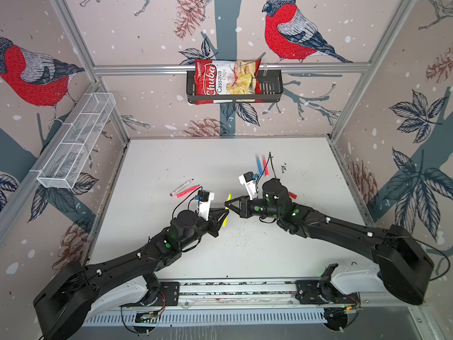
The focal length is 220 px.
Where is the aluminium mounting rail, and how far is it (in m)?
(195, 294), 0.757 m
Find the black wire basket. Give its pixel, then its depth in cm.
(271, 82), 96.1 cm
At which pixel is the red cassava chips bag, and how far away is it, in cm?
(213, 76), 89.1 cm
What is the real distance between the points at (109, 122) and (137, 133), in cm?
16.8
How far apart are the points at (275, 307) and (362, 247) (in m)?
0.418
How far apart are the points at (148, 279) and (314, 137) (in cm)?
108.4
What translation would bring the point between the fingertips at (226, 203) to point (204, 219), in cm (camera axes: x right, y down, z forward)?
-7.2, 3.5, -7.9
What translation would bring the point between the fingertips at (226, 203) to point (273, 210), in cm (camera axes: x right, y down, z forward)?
13.5, -0.9, -13.4
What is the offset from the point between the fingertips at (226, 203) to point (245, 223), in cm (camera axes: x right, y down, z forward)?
8.5, 11.2, 13.2
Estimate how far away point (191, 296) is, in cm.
74.7
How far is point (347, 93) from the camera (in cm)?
106.9
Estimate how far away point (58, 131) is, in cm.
75.5
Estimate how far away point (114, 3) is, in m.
0.784
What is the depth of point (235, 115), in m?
1.182
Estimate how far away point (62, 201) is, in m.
0.792
